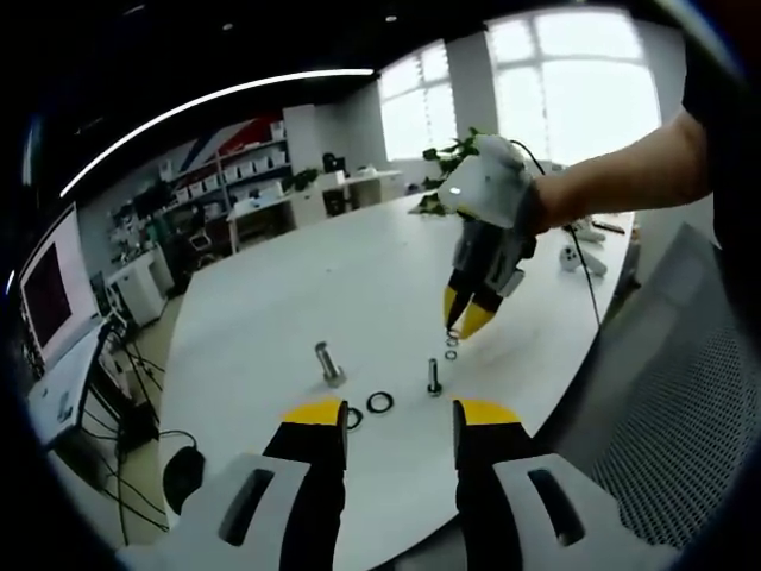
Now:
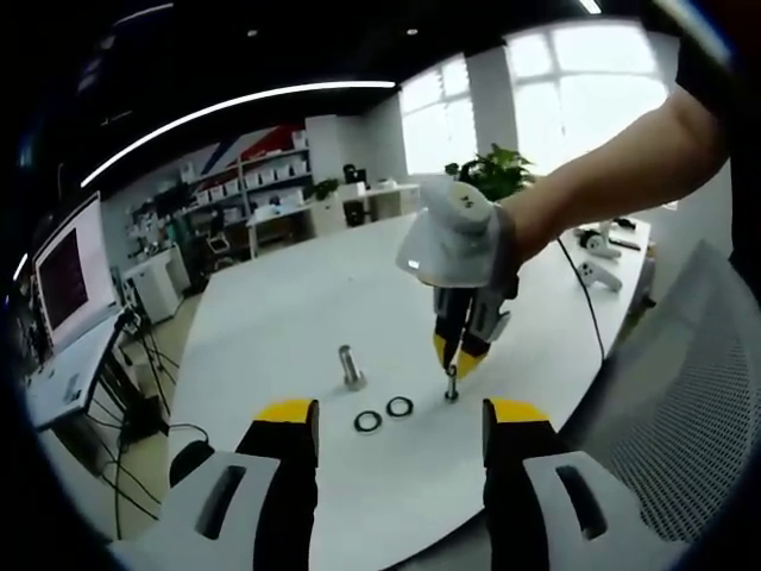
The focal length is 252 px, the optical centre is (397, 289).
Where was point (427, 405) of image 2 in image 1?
[408, 399]
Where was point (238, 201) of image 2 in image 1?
[218, 196]
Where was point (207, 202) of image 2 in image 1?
[187, 199]
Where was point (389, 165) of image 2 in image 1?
[368, 153]
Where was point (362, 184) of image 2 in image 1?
[341, 173]
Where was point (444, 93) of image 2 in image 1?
[423, 79]
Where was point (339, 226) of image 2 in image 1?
[319, 216]
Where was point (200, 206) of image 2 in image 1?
[180, 204]
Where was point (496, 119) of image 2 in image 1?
[476, 104]
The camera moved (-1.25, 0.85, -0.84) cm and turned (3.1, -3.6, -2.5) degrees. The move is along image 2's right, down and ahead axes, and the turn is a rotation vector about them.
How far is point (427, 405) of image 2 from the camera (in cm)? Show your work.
Same point in image 1: (408, 399)
Lens distortion: too large to triangulate
Depth by eye ≈ 29.9 cm
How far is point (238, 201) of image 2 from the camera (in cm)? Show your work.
Same point in image 1: (218, 196)
Lens distortion: too large to triangulate
Depth by eye ≈ 411.4 cm
